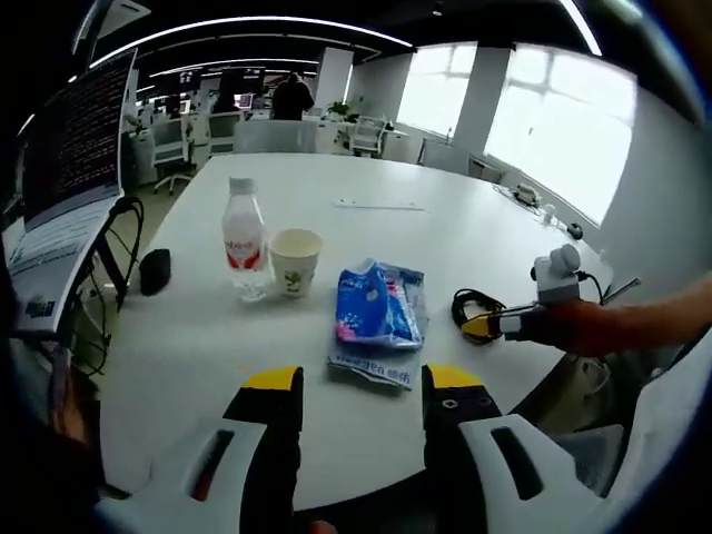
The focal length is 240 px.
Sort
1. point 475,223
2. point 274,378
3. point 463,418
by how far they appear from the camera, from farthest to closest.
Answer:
point 475,223, point 274,378, point 463,418

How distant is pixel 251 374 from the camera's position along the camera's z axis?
0.223 meters

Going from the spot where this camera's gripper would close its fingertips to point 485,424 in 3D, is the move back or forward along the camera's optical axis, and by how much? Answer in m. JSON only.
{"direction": "back", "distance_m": 0.068}

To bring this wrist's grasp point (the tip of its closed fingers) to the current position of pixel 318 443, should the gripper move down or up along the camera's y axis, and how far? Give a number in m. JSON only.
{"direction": "down", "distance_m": 0.126}

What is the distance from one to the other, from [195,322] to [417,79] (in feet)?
16.214

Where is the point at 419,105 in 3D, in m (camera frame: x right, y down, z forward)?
(1.045, -2.918, 3.487)

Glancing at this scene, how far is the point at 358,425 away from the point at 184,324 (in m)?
0.254

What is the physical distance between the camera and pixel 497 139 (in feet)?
7.564

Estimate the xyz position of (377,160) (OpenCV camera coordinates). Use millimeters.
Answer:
(78, -544, 1143)

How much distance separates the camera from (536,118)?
172.4 centimetres

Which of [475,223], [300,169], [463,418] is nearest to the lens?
[463,418]

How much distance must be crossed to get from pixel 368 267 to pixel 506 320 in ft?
0.702

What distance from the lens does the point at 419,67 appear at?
3227mm

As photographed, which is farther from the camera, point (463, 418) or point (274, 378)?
point (274, 378)

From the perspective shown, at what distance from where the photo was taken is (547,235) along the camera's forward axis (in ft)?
2.997

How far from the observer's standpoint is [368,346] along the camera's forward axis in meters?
0.280

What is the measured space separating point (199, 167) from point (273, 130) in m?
2.569

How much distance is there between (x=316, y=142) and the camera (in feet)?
3.582

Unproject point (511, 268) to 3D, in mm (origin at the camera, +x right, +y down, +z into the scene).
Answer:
(393, 10, 535)

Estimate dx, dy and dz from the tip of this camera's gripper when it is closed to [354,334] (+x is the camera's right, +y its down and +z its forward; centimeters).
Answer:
(-0.7, 3.1, 14.4)

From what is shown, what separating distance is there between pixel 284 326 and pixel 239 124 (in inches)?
42.85

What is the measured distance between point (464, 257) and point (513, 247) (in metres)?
0.281

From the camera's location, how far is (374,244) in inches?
19.07

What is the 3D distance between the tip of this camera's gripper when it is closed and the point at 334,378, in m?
0.147

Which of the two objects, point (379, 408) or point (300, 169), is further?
point (300, 169)

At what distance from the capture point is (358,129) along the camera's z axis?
3.078 metres

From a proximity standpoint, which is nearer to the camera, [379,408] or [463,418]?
[463,418]
